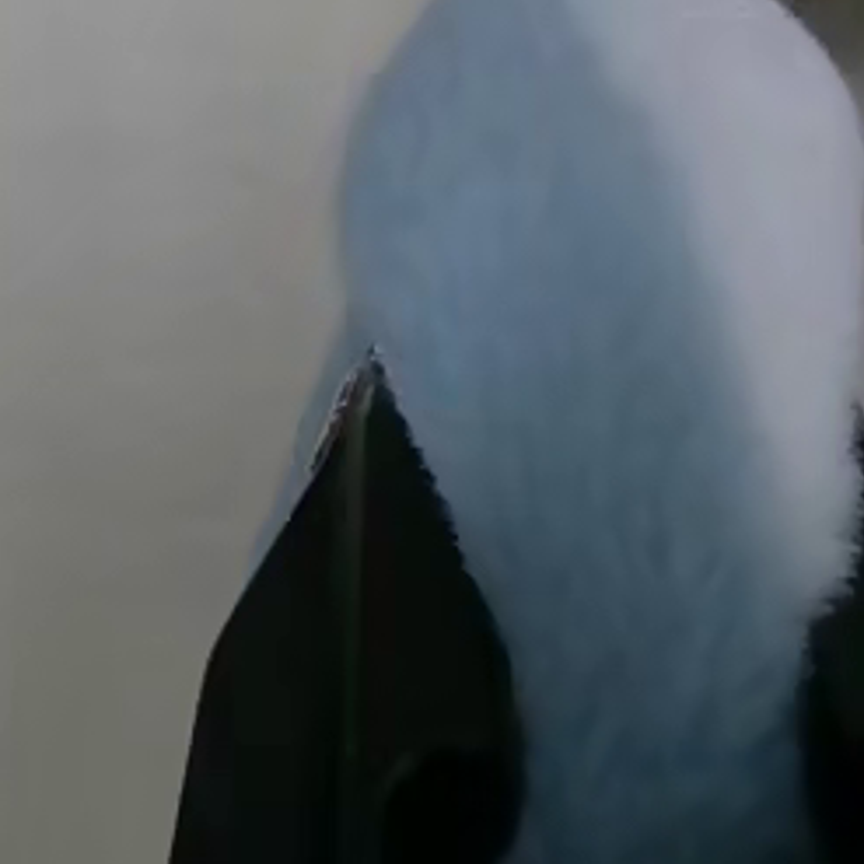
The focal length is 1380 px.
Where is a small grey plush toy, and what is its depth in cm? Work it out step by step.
Pixel: (603, 187)
Edge pixels: (392, 389), (854, 397)
Size in pixels = sqrt((854 - 392)^2 + (397 - 389)^2) = 462 px
Actual size: about 2.3 cm
Depth = focal length * actual size / size in pixels = 1380 * 2.3 / 462 = 6.9 cm
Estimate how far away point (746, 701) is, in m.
0.060
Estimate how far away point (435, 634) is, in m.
0.061
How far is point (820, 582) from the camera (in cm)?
6.2
